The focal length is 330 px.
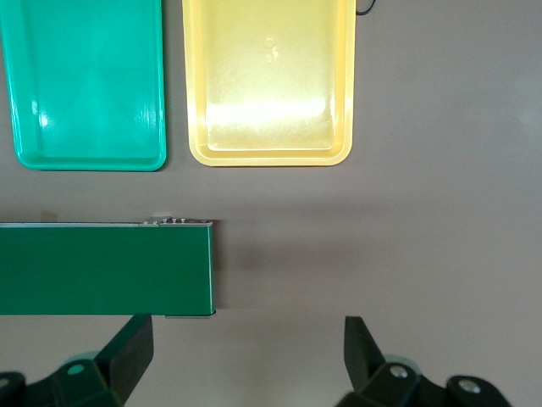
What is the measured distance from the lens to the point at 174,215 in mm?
579

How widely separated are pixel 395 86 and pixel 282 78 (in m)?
0.187

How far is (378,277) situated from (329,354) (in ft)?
0.577

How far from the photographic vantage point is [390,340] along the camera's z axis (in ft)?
2.010

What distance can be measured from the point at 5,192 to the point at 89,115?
209mm

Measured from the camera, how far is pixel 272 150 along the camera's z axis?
1.830 feet

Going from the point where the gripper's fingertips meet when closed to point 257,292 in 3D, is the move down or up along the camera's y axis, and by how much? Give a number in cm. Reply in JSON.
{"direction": "down", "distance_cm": 10.0}

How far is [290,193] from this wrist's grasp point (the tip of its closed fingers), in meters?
0.415

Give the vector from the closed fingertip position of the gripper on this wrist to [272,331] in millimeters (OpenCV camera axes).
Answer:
(9, 176, 448)

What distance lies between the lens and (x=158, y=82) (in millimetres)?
523

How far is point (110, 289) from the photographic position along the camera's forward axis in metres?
0.529

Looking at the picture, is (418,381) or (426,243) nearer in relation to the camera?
(418,381)

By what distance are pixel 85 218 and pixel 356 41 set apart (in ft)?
1.817

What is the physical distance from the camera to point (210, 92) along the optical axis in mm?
543

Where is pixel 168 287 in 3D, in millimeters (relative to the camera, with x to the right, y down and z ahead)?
(-169, 133, 529)

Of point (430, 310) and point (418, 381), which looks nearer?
point (418, 381)

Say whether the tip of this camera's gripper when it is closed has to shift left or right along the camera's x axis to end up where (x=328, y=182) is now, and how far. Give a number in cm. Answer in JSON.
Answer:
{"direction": "right", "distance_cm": 10.6}

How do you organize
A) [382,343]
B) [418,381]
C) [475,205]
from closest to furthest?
[418,381] < [475,205] < [382,343]

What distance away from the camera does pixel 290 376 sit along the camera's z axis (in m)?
0.627

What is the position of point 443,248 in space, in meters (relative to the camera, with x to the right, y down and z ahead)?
(0.305, 0.077, 0.583)

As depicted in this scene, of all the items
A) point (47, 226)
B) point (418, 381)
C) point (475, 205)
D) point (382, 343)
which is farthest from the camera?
point (382, 343)

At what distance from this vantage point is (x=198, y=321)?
0.611m

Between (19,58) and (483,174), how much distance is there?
797mm

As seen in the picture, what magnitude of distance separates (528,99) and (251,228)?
1.687 ft

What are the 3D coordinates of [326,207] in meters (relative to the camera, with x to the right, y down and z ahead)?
(0.093, 0.004, 0.573)

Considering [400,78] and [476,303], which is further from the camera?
[476,303]

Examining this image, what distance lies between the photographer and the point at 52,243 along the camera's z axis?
51.8cm
